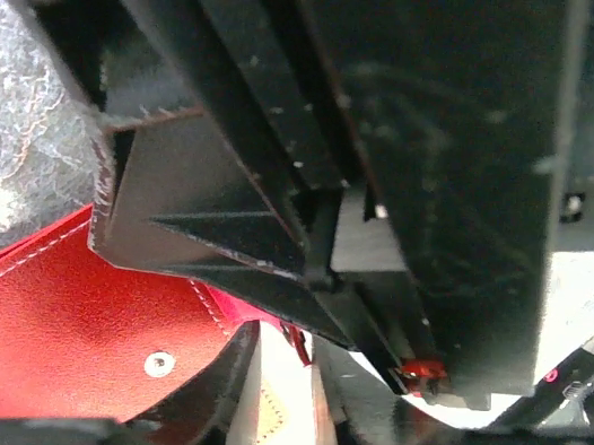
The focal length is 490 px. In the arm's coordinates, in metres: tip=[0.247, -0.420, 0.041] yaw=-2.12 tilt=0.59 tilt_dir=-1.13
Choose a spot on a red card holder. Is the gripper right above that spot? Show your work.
Red card holder: pixel (33, 341)
Where the gripper would land: (256, 293)
Offset right in the image ≈ -0.070 m
Offset up in the image ≈ 0.004 m
Image right, in the arm's axes = (cos(yaw), sin(yaw)) = (cos(-2.12), sin(-2.12)) = (-0.522, -0.853)
Image up, in the arm's axes = (-sin(yaw), cos(yaw)) = (0.853, -0.522)
Move = offset right * image right + offset up * image up = -0.070 * (-0.522, -0.853) + 0.004 * (0.853, -0.522) = (0.040, 0.058) m
Target = tip + move = (0.247, -0.420) + (0.040, 0.058) = (0.287, -0.362) m
Distance to move = sqrt(0.040^2 + 0.058^2) = 0.070 m
Lined up (within 0.02 m)? 0.070 >= 0.02, so no
